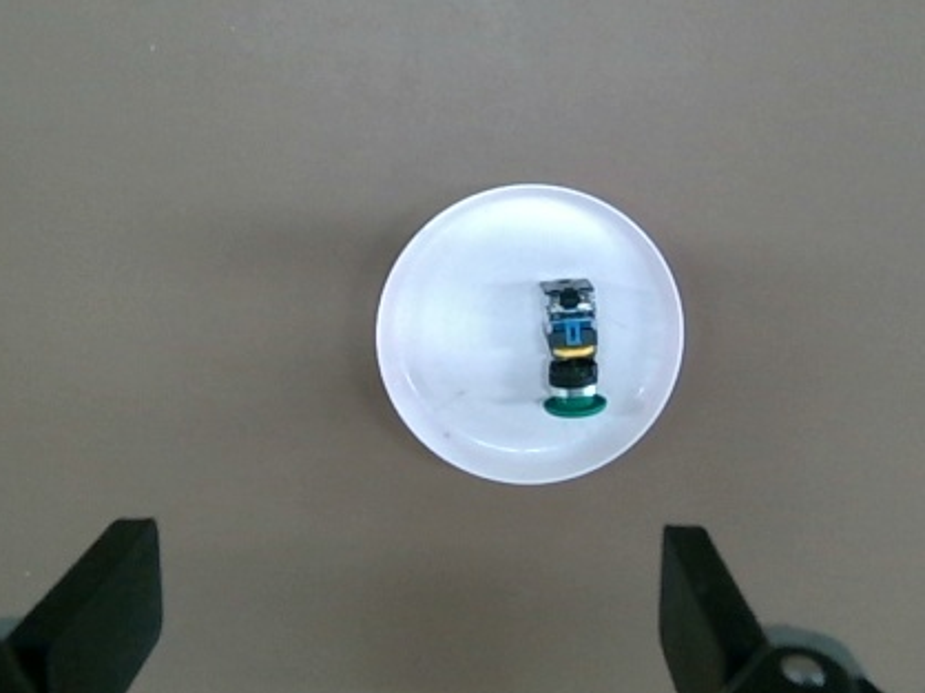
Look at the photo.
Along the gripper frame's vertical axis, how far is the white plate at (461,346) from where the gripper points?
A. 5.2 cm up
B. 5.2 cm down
B.

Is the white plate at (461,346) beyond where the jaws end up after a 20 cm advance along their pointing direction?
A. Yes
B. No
A.

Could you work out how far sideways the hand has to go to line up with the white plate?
0.6 cm to the right

